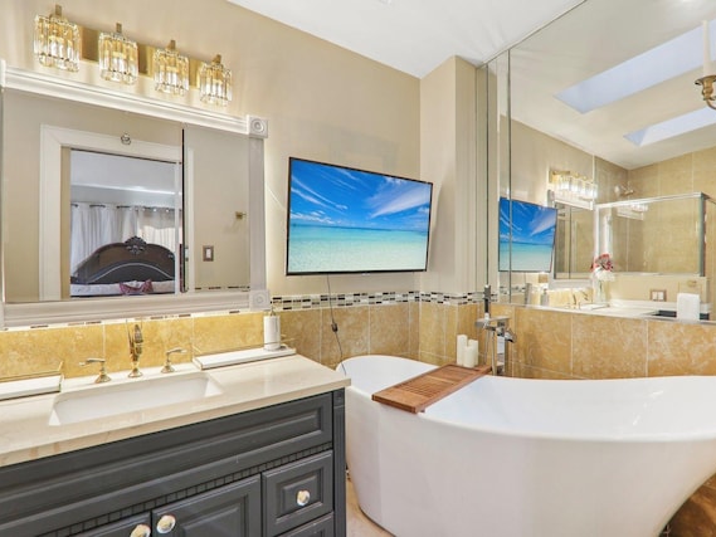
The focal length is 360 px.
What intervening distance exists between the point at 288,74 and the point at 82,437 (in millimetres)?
1963

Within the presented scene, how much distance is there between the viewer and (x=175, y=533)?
111cm

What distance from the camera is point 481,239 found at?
2613mm

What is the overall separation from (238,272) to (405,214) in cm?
112

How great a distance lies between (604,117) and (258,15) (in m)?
2.05

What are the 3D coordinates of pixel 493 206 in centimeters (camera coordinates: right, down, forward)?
(98, -44, 260)

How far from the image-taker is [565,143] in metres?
2.29

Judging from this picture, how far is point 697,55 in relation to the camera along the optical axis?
171 centimetres

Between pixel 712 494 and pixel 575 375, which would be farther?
pixel 575 375

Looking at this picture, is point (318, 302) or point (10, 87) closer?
point (10, 87)

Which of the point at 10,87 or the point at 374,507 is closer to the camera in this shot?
the point at 10,87

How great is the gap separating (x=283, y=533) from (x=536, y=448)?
95 cm

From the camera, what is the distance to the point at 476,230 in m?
2.59

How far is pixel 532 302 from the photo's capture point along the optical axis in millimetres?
2388

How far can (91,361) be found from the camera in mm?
1409

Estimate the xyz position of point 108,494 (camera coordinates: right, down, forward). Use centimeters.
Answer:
(-69, 63, 102)

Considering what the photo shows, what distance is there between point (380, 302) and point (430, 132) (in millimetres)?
1280

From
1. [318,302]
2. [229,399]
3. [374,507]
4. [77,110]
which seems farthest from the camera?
[318,302]

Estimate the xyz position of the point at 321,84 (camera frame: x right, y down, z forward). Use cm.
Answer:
(-22, -113, 223)

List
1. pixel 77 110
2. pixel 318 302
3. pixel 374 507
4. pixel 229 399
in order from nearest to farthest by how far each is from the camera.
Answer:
pixel 229 399
pixel 77 110
pixel 374 507
pixel 318 302

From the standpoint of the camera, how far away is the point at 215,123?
179cm

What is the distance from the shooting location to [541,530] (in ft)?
4.34

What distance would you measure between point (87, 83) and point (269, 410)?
1.54 m
